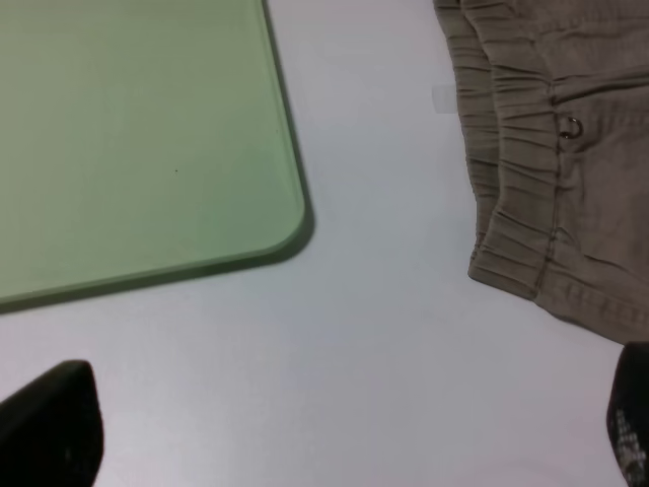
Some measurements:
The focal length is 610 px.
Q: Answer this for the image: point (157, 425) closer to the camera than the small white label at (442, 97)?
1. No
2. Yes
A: 2
